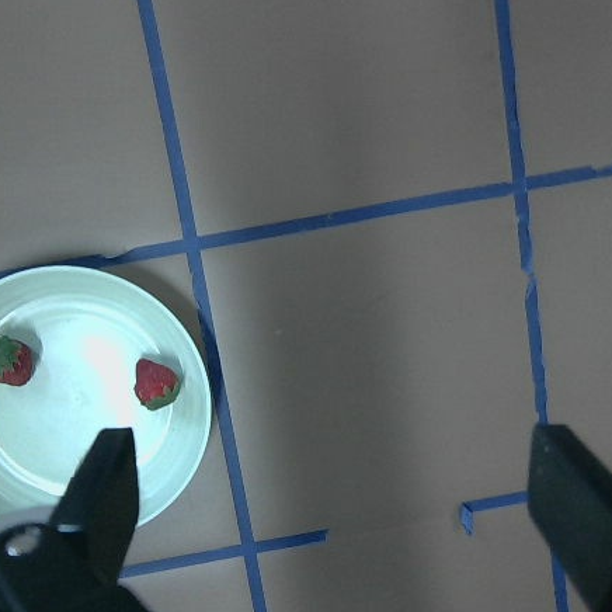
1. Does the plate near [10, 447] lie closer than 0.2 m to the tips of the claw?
No.
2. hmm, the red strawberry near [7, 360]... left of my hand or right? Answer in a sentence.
Relative to my fingers, the red strawberry near [7, 360] is on my left.
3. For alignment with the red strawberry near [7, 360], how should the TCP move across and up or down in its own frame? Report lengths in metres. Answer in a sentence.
The gripper should go 0.206 m to the left and 0.071 m down.
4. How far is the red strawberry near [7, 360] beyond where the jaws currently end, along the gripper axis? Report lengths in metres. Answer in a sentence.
Only counting the approach direction, the red strawberry near [7, 360] is forward of the fingertip plane by 0.272 m.
